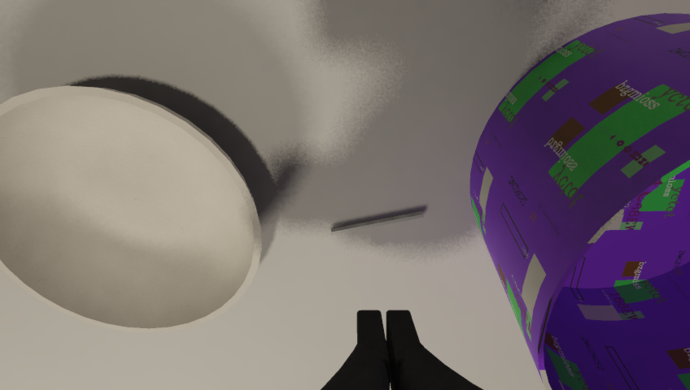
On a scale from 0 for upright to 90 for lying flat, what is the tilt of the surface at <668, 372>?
About 0°.
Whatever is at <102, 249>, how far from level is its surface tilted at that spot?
About 22°.
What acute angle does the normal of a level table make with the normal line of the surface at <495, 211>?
About 90°.
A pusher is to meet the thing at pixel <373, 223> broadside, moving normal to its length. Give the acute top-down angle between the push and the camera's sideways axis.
About 74°.
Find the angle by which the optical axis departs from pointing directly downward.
About 30°.
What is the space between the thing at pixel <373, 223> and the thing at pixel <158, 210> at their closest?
About 3.6 centimeters.
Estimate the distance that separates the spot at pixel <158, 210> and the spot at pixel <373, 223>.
About 9.7 centimeters.
